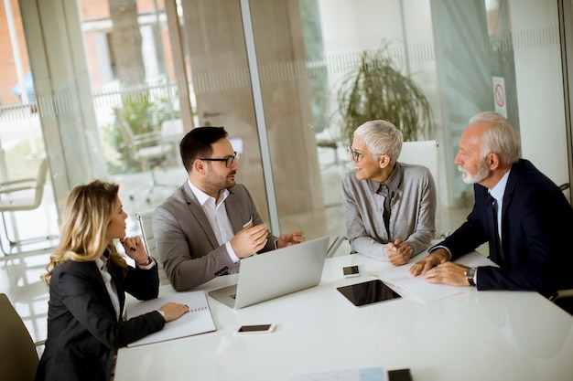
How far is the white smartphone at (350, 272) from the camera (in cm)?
255.9
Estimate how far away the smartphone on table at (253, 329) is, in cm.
209.4
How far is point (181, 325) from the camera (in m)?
2.27
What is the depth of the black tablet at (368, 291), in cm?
233.0
